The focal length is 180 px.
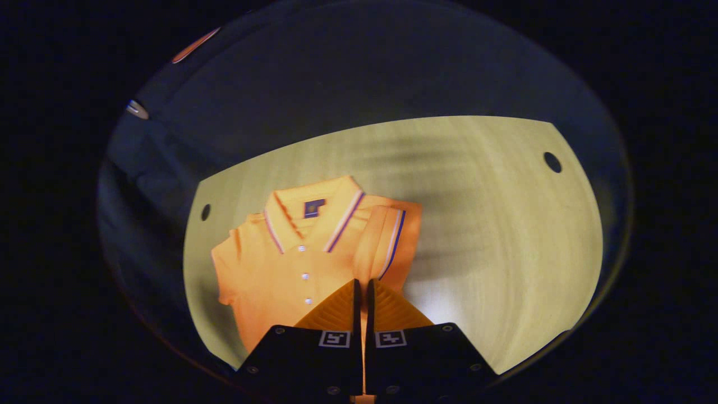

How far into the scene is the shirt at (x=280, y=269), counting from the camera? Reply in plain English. Estimated at 24.0 centimetres.
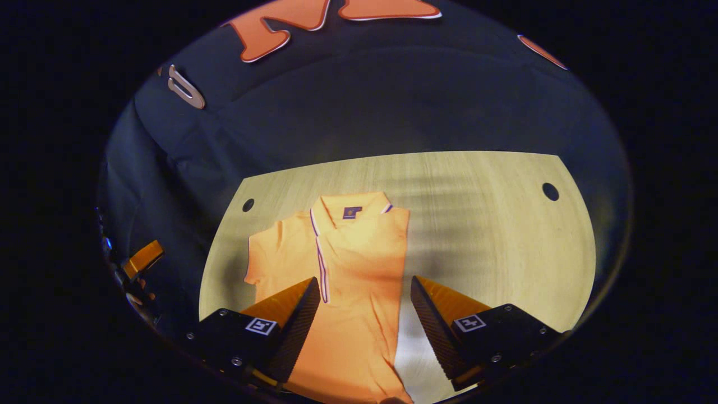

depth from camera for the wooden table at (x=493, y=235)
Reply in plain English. I'd say 25.3 centimetres.
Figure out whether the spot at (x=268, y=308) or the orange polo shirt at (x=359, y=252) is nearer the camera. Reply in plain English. The closer one is the spot at (x=268, y=308).
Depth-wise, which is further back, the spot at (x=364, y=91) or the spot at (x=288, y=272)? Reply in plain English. The spot at (x=288, y=272) is farther.
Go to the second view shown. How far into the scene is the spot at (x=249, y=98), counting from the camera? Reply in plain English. The camera is 27.0 centimetres from the spot at (x=249, y=98).
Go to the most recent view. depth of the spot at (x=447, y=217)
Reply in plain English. Approximately 30.4 centimetres.
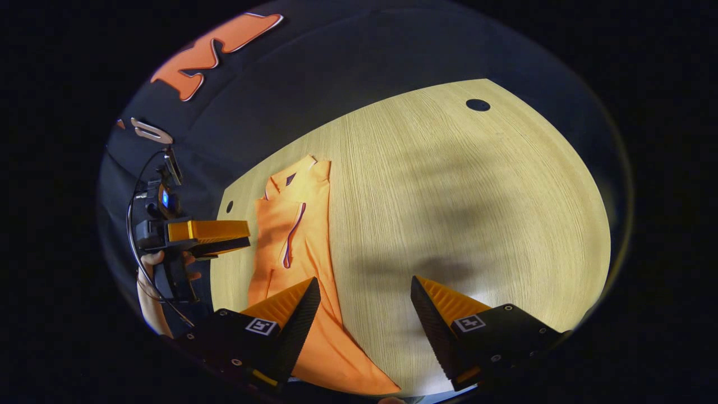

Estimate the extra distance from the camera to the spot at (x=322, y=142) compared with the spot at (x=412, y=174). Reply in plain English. Just about 16.0 centimetres.
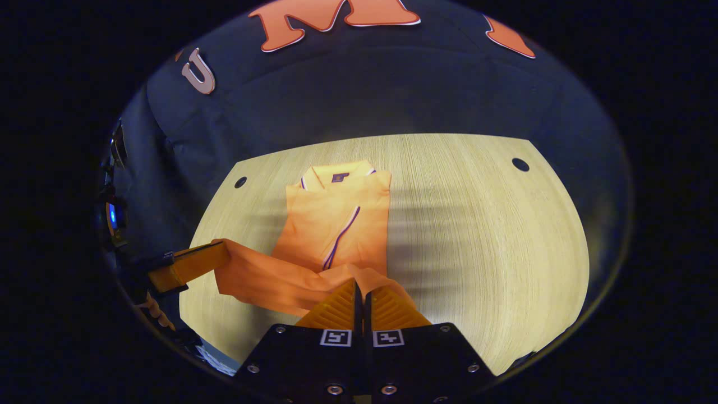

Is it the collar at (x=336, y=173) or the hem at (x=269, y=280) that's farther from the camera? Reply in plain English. The collar is the more distant one.
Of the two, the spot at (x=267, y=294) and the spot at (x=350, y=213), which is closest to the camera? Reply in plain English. the spot at (x=267, y=294)
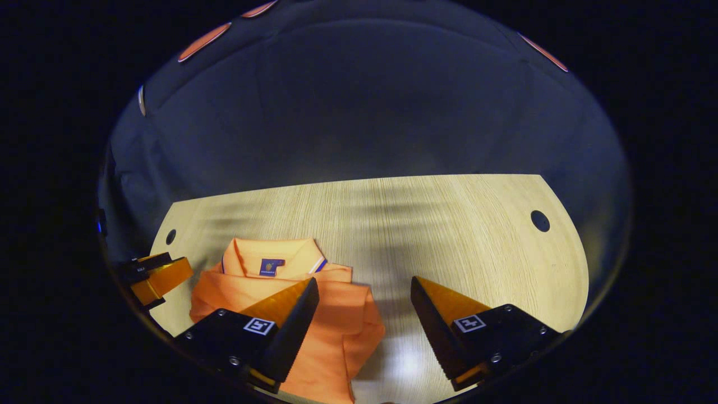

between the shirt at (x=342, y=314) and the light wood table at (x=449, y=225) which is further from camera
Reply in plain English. That would be the light wood table.
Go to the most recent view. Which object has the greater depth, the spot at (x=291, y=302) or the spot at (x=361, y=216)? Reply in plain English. I'd go with the spot at (x=361, y=216).
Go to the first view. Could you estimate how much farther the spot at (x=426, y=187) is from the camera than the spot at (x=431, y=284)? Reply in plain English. by 5.9 centimetres
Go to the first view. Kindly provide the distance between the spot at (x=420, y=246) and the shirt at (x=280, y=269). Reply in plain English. I get 20.6 centimetres.
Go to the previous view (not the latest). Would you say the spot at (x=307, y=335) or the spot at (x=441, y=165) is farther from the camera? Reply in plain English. The spot at (x=441, y=165), by depth.
